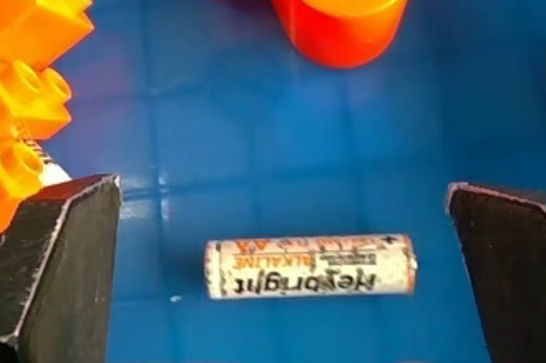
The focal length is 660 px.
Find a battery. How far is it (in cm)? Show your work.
Location: (342, 264)
Edges: (204, 268), (415, 263)
Apparent size = √((415 - 204)² + (268 - 263)²) = 211 px
Physical size ≈ 4.6 cm
Depth = focal length · physical size / apparent size = 660 · 4.6 / 211 = 14.4 cm
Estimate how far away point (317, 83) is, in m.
0.16
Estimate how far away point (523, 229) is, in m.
0.08
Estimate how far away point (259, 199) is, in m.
0.15
